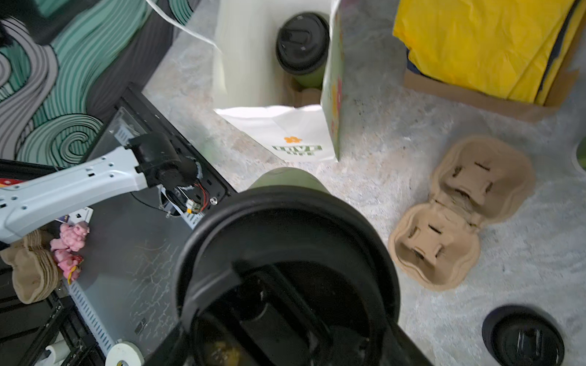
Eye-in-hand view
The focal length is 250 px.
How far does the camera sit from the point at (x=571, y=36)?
0.378 m
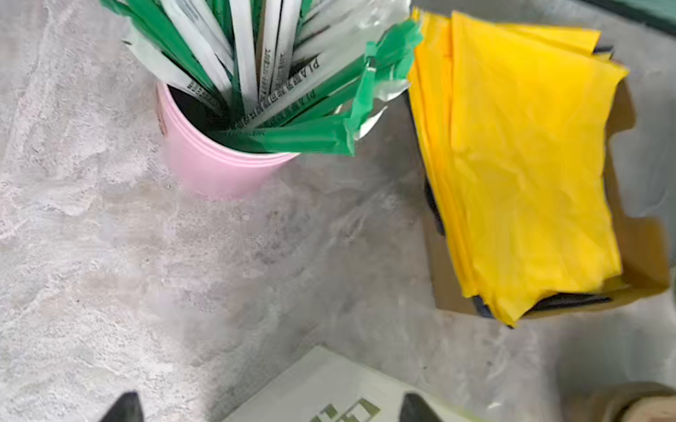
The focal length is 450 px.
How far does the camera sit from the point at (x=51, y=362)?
0.321 m
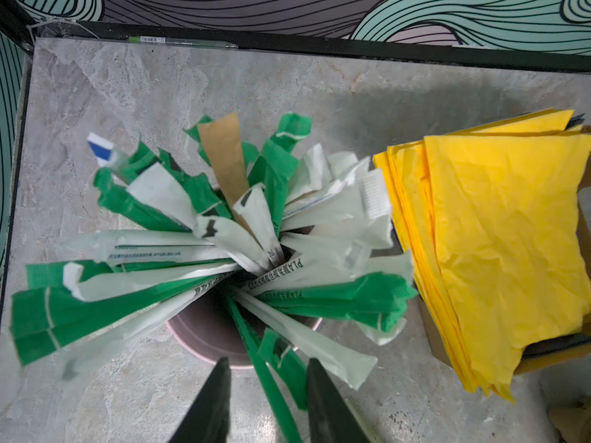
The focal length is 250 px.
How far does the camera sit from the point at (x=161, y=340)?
0.271 m
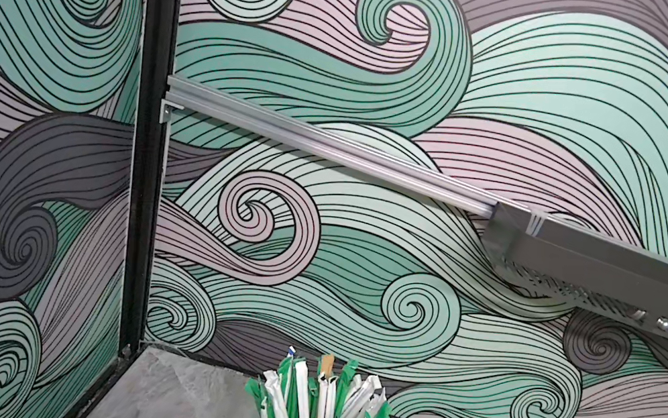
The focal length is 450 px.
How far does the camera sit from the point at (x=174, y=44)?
0.654 m
